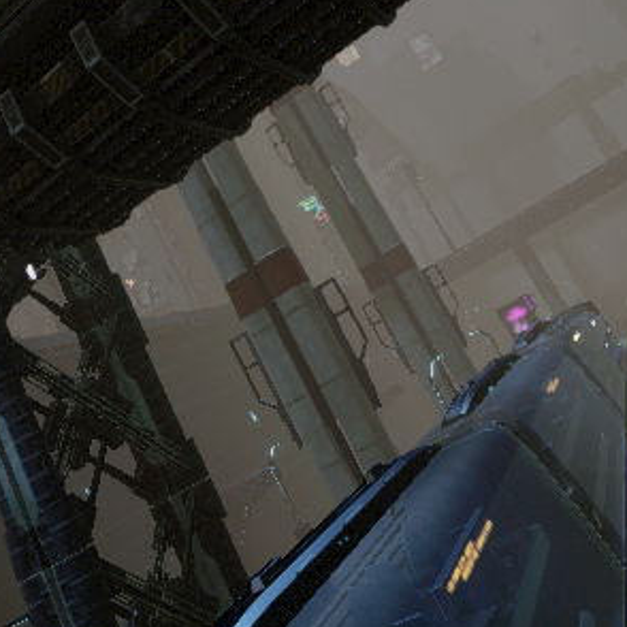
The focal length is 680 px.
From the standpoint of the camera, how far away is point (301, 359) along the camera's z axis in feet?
59.2

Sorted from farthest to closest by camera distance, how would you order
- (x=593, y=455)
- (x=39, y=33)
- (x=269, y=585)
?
(x=593, y=455)
(x=39, y=33)
(x=269, y=585)

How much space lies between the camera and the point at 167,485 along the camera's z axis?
11.3 meters

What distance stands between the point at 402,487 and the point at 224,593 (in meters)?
4.02

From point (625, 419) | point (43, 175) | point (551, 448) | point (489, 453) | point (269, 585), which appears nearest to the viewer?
point (269, 585)

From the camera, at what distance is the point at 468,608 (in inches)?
310

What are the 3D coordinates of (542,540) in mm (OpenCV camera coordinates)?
(2900, 2787, 9182)

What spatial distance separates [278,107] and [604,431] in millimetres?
18653

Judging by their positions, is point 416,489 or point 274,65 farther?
point 416,489

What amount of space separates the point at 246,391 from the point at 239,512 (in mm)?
8228

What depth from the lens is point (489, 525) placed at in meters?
7.83

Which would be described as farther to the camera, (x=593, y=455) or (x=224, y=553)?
(x=593, y=455)

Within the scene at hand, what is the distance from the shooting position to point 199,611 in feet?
32.7

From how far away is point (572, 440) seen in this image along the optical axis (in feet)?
44.7

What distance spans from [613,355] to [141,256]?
41.2 metres

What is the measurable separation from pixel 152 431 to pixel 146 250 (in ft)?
157

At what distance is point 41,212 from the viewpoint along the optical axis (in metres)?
9.08

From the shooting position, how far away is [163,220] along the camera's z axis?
5715 cm

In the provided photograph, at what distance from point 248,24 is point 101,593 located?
690cm

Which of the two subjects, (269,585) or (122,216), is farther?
(122,216)

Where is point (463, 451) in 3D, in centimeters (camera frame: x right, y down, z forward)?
(231, 203, 1096)

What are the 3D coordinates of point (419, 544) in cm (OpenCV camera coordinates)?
(150, 320, 1036)

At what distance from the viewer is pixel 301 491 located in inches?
1486
